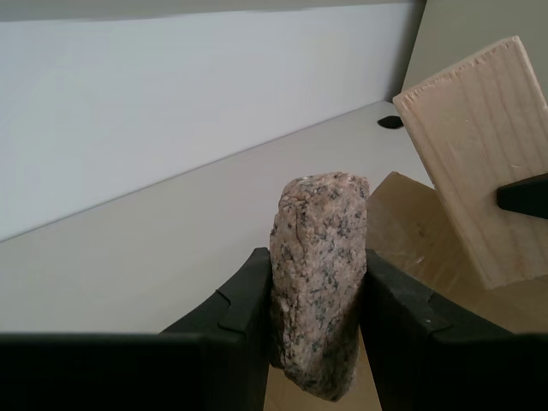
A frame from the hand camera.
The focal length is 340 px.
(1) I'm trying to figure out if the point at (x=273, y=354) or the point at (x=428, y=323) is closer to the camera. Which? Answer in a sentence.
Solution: The point at (x=428, y=323) is closer to the camera.
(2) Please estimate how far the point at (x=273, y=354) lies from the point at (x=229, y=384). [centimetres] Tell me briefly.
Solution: Somewhere around 3.5cm.
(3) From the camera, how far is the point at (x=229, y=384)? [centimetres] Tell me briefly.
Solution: Somewhere near 5.0cm.
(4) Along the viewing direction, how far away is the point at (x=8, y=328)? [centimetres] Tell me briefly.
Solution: Close to 33.1cm.
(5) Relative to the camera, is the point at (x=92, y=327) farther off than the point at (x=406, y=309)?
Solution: yep
